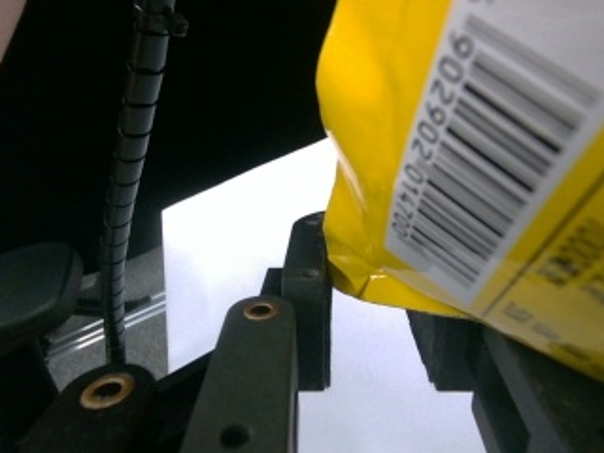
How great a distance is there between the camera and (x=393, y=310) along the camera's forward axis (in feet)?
0.817

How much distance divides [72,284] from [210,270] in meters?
0.092

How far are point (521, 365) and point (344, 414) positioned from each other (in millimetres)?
175

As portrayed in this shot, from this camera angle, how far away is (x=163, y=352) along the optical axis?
3.755ft

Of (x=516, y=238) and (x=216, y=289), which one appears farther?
(x=216, y=289)

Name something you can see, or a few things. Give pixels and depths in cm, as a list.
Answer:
- bag [540, 161]: 4.4 cm

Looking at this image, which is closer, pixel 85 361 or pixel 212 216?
pixel 212 216

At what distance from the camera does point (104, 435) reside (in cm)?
5.4

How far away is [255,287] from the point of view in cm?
29.9

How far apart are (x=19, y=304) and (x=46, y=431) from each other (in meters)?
0.260

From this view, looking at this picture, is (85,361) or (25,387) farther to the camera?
(85,361)

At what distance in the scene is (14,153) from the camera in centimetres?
85.1

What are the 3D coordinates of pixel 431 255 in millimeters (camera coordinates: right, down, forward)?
(21, 5, 64)

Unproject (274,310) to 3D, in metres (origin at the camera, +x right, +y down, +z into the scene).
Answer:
(-0.005, 0.015, 0.074)

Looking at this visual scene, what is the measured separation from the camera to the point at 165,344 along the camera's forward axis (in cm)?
115.8

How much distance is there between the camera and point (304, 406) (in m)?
0.225

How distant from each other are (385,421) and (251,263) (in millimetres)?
156

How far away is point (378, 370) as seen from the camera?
0.225 metres
